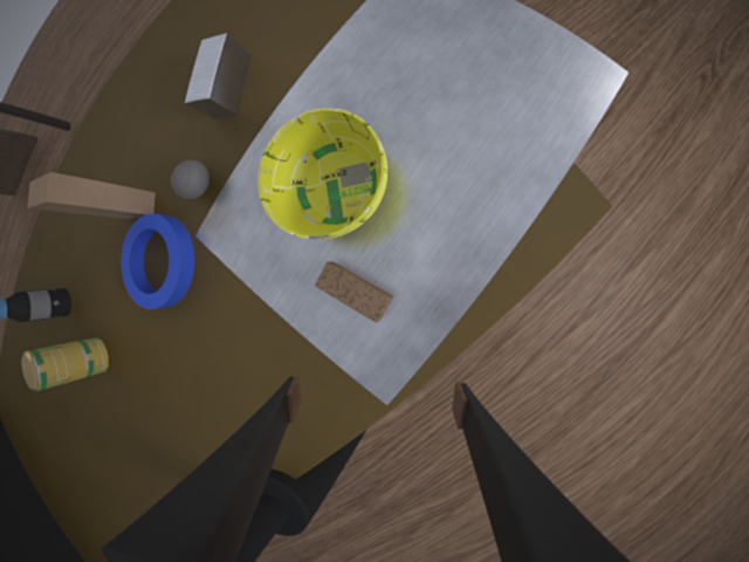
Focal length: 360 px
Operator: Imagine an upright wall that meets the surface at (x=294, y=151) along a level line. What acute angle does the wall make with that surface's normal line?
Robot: 66 deg
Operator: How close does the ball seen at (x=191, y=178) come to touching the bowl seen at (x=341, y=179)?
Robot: 9.3 cm
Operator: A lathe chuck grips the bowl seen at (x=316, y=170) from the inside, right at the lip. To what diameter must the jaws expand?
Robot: 10.5 cm
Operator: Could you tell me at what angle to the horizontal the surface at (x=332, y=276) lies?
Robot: 0 deg
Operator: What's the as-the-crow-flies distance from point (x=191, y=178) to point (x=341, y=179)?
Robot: 15.7 cm
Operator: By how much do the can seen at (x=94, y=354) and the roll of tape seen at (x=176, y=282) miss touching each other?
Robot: 12.7 cm
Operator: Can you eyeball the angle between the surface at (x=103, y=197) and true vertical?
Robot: 0 deg
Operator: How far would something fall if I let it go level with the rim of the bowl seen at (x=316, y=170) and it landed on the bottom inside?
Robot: 5.1 cm
